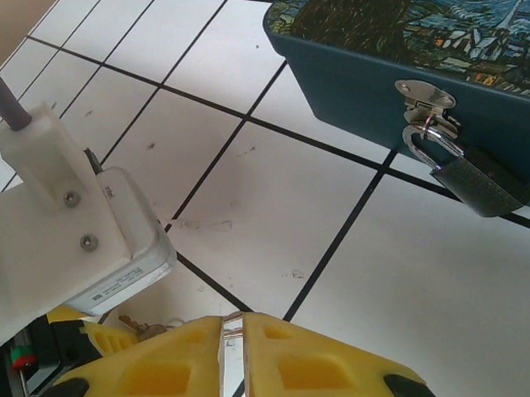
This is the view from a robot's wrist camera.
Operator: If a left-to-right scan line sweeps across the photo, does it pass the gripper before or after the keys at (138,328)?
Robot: after
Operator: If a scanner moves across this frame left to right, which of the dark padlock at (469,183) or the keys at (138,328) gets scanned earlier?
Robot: the keys
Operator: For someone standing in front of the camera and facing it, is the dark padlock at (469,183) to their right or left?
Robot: left
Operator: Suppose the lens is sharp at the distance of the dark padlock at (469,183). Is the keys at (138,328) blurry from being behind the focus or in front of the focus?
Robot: behind the focus
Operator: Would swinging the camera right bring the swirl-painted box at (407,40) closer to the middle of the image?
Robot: yes
